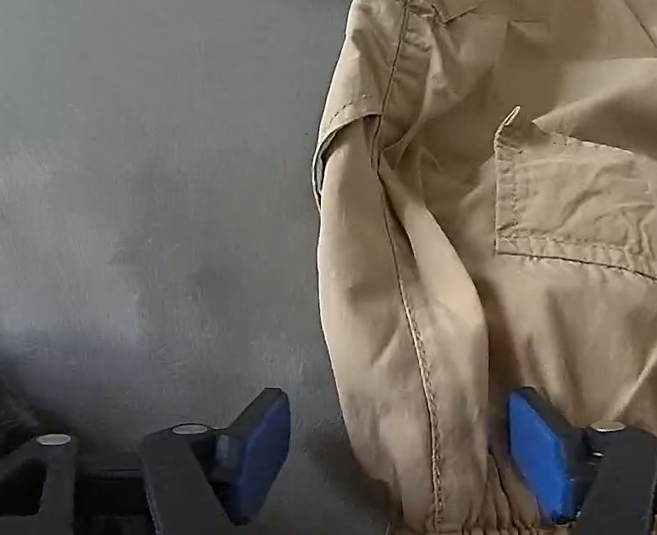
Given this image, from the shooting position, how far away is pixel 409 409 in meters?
0.145

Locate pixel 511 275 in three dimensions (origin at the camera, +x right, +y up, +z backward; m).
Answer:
(0.053, -0.002, -0.176)

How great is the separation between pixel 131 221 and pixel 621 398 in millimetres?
152

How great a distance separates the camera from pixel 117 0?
0.218 metres

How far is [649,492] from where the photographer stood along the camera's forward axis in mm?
74

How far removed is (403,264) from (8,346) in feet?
0.350

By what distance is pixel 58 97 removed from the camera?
185 mm

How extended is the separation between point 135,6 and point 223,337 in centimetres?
13.7

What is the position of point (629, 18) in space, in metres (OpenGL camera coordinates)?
(0.191, 0.162, -0.348)

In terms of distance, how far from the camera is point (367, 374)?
0.481 ft

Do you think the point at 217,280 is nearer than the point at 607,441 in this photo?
No

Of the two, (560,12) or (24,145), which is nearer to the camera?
(24,145)

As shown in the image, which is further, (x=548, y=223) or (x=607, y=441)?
(x=548, y=223)

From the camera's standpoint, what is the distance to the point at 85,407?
5.89 inches

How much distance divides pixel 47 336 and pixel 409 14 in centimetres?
15.2

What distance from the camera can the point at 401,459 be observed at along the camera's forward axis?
0.148 metres

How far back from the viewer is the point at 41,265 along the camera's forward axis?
160mm
